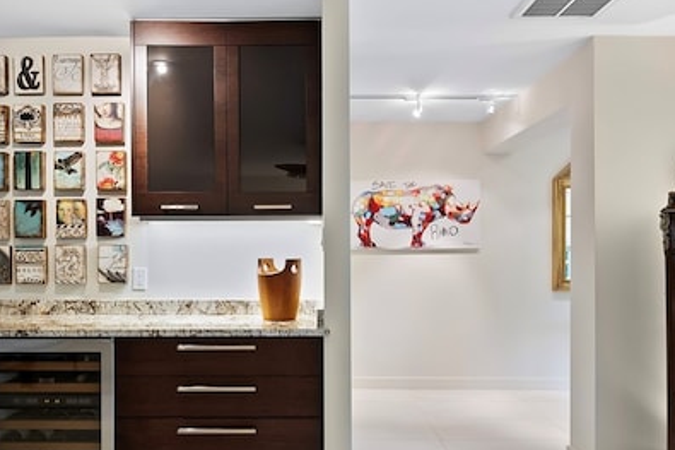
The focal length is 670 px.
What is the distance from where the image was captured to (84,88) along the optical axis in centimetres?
355

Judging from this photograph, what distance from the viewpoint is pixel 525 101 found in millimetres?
5018

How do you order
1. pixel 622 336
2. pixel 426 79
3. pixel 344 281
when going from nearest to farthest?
pixel 344 281
pixel 622 336
pixel 426 79

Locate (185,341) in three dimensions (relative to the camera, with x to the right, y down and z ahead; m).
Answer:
(-0.70, 0.54, 3.03)

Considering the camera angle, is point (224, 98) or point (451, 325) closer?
point (224, 98)

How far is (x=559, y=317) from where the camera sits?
6241 millimetres

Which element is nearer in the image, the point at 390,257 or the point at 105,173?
the point at 105,173

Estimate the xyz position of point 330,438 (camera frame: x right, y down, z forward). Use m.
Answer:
(-0.03, 0.98, 3.03)

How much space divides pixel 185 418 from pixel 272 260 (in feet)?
2.83

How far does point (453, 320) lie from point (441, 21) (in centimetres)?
336

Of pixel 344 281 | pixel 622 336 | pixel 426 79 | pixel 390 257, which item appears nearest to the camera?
pixel 344 281

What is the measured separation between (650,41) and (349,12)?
1.74m

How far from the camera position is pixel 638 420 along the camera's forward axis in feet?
12.1

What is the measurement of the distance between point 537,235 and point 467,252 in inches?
26.6

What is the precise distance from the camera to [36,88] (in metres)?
3.55

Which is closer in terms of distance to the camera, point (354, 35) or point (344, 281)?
point (344, 281)

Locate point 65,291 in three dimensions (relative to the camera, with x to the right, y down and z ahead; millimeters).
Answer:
(-1461, 359, 3512)

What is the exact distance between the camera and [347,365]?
3.06m

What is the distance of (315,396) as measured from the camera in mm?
3033

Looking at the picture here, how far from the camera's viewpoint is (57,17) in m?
3.30

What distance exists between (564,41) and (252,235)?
6.78 ft

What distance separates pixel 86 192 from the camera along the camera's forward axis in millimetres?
3529

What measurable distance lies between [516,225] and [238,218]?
3626mm
